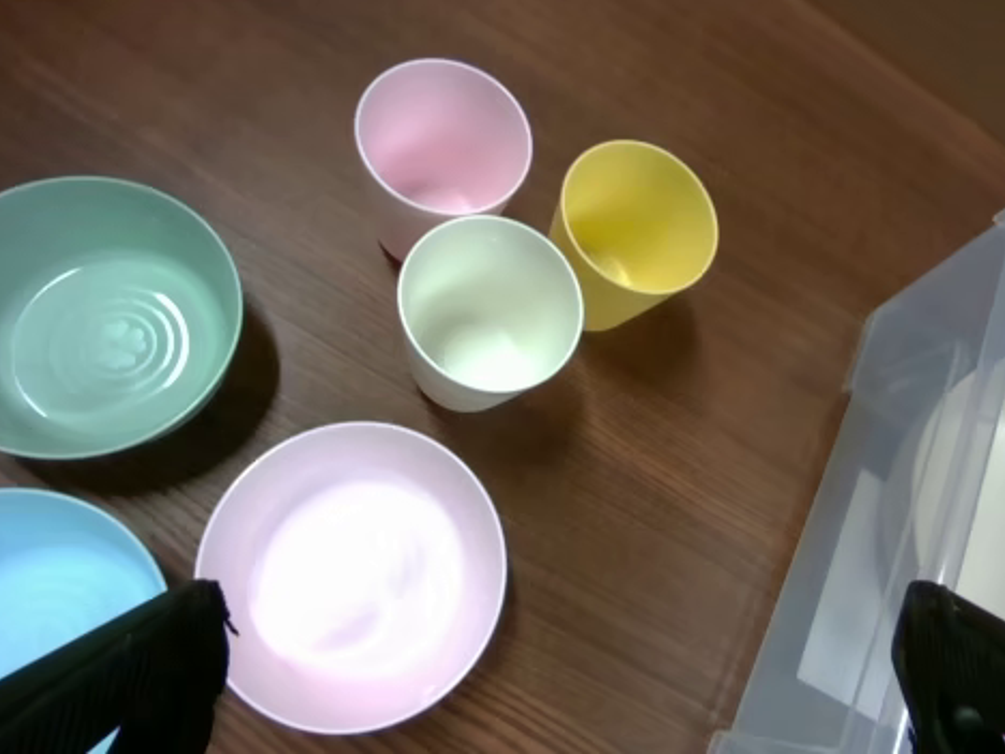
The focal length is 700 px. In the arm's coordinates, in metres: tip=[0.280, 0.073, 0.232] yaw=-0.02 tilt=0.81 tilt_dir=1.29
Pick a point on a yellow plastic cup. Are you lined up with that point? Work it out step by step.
Yellow plastic cup: at (634, 228)
Spot straight below the gripper: (422, 601)
Error right in the picture ≈ 0.095 m
Error up in the picture ≈ 0.190 m
Picture right, in the arm's axes = (cos(yaw), sin(yaw)) = (cos(-0.02), sin(-0.02)) = (1.000, -0.020)
Picture up, in the arm's axes = (-sin(yaw), cos(yaw)) = (0.020, 1.000)
Move = error right * picture right + error up * picture up = 0.095 * (1.000, -0.020) + 0.190 * (0.020, 1.000) = (0.099, 0.188) m
Goal = tip + move = (0.280, 0.073) + (0.099, 0.188) = (0.379, 0.261) m
Length of the move = sqrt(0.099^2 + 0.188^2) = 0.212 m
Lined up (within 0.02 m)? 0.212 >= 0.02, so no
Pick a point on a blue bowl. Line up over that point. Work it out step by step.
Blue bowl: at (13, 568)
Spot straight below the gripper: (422, 601)
Error right in the picture ≈ -0.164 m
Error up in the picture ≈ 0.010 m
Picture right, in the arm's axes = (cos(yaw), sin(yaw)) = (cos(-0.02), sin(-0.02)) = (1.000, -0.020)
Picture up, in the arm's axes = (-sin(yaw), cos(yaw)) = (0.020, 1.000)
Move = error right * picture right + error up * picture up = -0.164 * (1.000, -0.020) + 0.010 * (0.020, 1.000) = (-0.164, 0.013) m
Goal = tip + move = (0.280, 0.073) + (-0.164, 0.013) = (0.116, 0.086) m
Length of the move = sqrt((-0.164)^2 + 0.013^2) = 0.165 m
Lined up before the move (within 0.02 m)? 0.165 >= 0.02, so no
